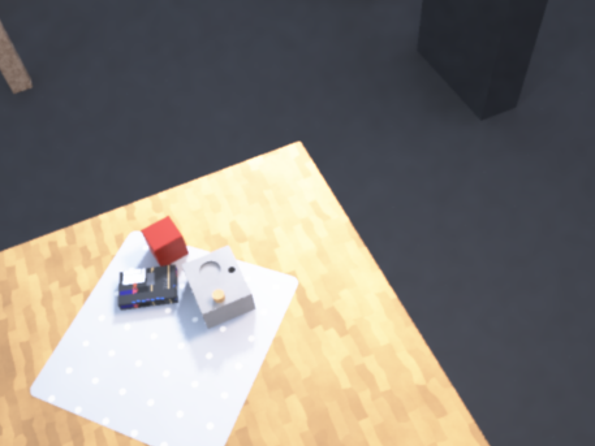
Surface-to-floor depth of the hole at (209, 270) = 0.5 cm
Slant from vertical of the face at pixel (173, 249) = 1°
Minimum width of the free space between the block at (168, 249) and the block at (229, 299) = 3.9 cm
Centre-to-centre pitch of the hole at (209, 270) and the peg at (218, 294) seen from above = 4.9 cm
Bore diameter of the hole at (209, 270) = 3.1 cm
